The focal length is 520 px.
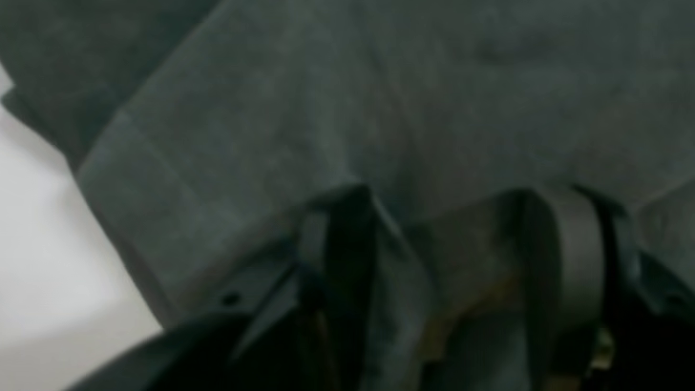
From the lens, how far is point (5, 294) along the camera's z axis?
0.16m

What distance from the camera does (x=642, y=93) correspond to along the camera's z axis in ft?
0.32

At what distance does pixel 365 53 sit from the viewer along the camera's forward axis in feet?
0.35

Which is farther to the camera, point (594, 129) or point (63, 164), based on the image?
point (63, 164)

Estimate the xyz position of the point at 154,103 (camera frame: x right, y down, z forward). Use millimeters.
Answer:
(-38, -18, 119)

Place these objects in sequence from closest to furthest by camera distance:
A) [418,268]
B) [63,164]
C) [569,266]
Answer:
1. [569,266]
2. [418,268]
3. [63,164]

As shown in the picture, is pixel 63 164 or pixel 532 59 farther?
pixel 63 164

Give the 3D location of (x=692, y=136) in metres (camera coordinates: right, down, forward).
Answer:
(0.069, -0.012, 0.094)

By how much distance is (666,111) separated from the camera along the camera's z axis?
3.75 inches

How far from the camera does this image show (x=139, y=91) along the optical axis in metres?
0.12

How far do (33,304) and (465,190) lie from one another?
122 millimetres

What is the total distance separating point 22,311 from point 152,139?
0.248ft

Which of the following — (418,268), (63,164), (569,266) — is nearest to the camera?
(569,266)

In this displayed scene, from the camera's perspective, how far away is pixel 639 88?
0.316 ft

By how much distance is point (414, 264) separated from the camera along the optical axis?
10.7cm

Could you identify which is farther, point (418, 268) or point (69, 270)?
point (69, 270)

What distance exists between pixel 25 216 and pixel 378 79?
0.335 ft

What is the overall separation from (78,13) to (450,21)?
75 millimetres

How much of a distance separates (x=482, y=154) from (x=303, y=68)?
0.128ft

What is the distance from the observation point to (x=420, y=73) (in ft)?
0.35

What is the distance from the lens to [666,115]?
9.5cm

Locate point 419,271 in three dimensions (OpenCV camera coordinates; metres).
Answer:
(0.015, 0.016, 0.107)

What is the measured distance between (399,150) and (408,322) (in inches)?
1.40
